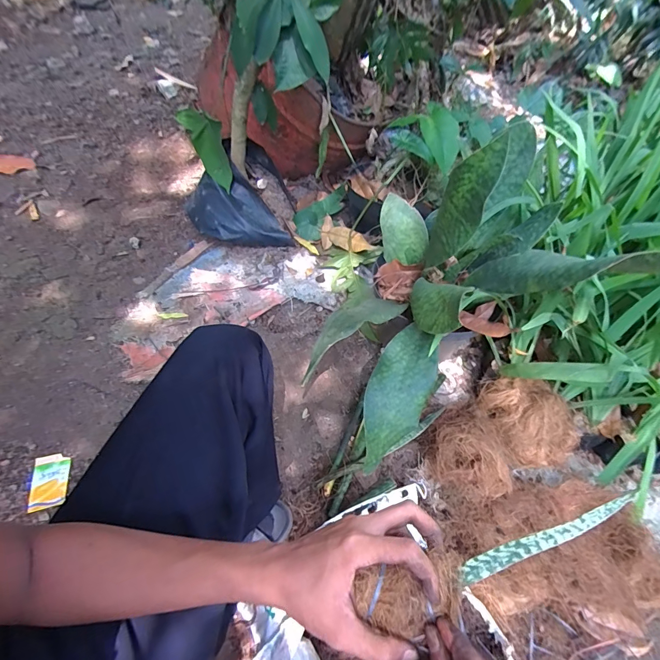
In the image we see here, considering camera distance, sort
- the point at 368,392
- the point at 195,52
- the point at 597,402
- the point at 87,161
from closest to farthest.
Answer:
the point at 368,392, the point at 597,402, the point at 87,161, the point at 195,52

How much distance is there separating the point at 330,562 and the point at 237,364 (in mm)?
220

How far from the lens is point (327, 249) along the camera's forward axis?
1.049 metres

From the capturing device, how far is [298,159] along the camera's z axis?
1.179 m

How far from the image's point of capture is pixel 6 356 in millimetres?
802

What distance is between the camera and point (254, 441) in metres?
0.445

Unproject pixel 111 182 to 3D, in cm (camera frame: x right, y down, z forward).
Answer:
(-70.9, -47.9, 119.1)

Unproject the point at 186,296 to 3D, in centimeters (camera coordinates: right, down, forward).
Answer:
(-37.3, -8.8, 95.2)

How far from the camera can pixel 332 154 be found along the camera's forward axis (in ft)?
3.826

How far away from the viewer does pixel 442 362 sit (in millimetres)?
868

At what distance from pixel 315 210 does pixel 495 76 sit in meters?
1.629

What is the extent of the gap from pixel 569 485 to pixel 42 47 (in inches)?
89.48

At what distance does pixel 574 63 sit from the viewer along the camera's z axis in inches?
73.13

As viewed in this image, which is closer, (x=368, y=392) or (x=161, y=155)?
(x=368, y=392)

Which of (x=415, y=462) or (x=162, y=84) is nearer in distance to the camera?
(x=415, y=462)

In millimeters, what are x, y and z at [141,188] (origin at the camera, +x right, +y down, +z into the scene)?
(-620, -465, 1207)

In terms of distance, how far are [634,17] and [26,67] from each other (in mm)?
2714

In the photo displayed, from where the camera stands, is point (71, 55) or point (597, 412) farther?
point (71, 55)

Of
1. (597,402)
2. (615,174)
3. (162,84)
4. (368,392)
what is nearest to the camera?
(368,392)

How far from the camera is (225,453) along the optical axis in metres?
0.405

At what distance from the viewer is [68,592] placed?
0.317 meters

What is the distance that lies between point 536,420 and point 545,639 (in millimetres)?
350

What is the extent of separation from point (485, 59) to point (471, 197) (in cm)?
214.4
